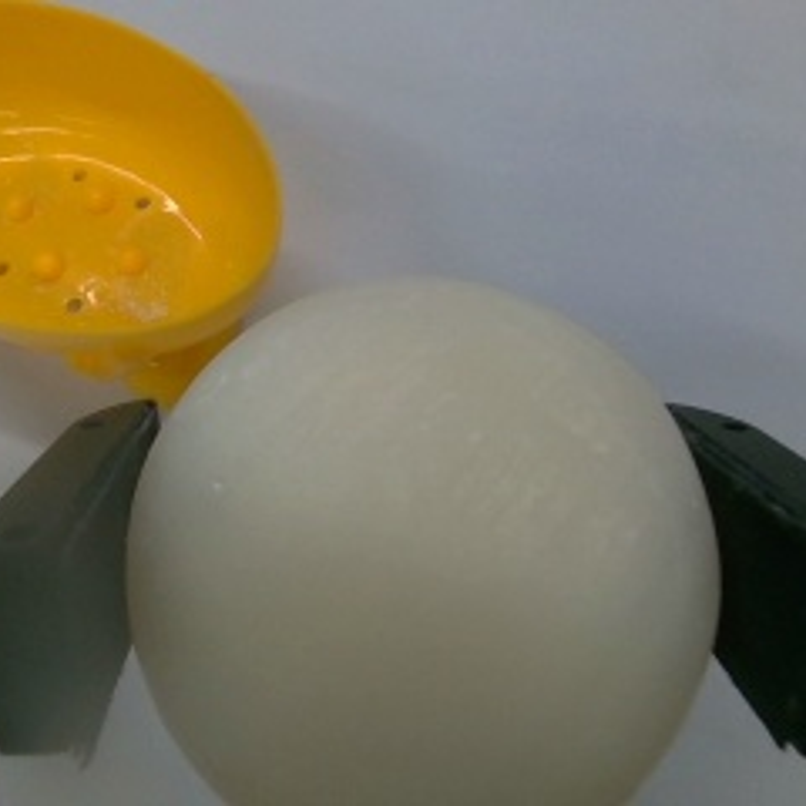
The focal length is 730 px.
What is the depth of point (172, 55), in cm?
16.8
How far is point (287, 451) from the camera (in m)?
0.074
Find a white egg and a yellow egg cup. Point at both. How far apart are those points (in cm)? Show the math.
White egg: at (424, 555), depth ≈ 7.0 cm
Yellow egg cup: at (25, 159), depth ≈ 18.8 cm
Difference in the image plane ≈ 11.9 cm
Depth difference = 18.8 − 7.0 = 11.8 cm
Distance = √(difference in the image plane² + depth difference²) = √(11.9² + 11.8²) = 16.8 cm
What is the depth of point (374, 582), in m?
0.070
